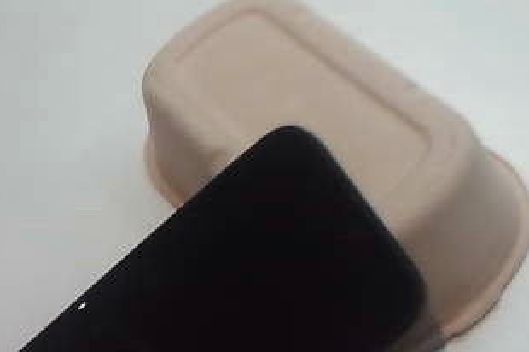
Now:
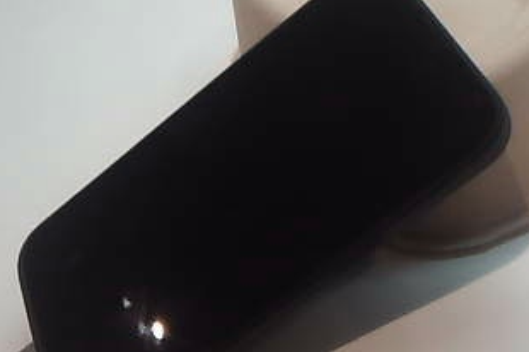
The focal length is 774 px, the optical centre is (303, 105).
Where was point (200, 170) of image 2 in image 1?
[146, 334]
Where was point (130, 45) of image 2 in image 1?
[34, 121]
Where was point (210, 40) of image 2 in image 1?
[118, 118]
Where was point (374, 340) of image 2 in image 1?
out of view
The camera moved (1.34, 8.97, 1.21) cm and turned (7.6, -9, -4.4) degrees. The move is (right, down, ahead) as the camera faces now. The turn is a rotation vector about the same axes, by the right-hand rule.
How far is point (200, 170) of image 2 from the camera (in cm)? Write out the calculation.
In image 1: (146, 334)
Lens distortion: small
Corrected for the turn = (146, 334) rotated by (-7.6, 9, 4.4) degrees = (244, 436)
Shift in y = 436 − 170 = 266 px
Pixels from centre = 436 − 105 = 331 px
Depth = (focal length × move down − pixels from centre × move ahead) / shift = (774 × 8.97 − 331 × 1.21) / 266 = (6942.78 − 400.51) / 266 = 6542.27 / 266 = 24.6 cm
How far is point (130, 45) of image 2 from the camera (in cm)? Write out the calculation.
In image 1: (34, 121)
Lens distortion: small
Corrected for the turn = (34, 121) rotated by (-7.6, 9, 4.4) degrees = (158, 206)
Shift in y = 206 − 45 = 161 px
Pixels from centre = 206 − 105 = 101 px
Depth = (focal length × move down − pixels from centre × move ahead) / shift = (774 × 8.97 − 101 × 1.21) / 161 = (6942.78 − 122.21) / 161 = 6820.57 / 161 = 42.4 cm
